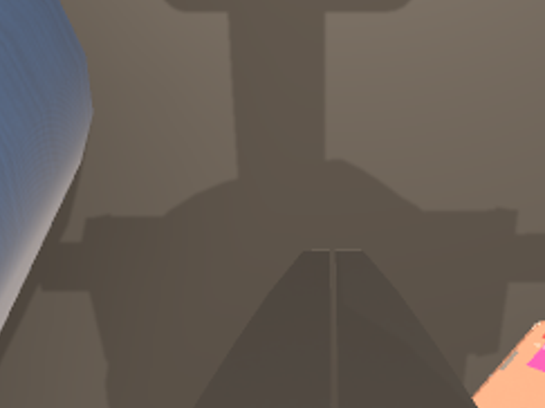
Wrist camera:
Prompt: In three-dimensional space, how far apart are the spot at pixel (191, 160) and the spot at pixel (41, 388) (inches)?
Response: 3.1 in

Prompt: I need to know: is the spot at pixel (292, 43) nearer the camera than the spot at pixel (483, 258) is?
Response: yes

Prompt: Need to know the nearer one: the spot at pixel (519, 88) or the spot at pixel (41, 388).
Response: the spot at pixel (519, 88)

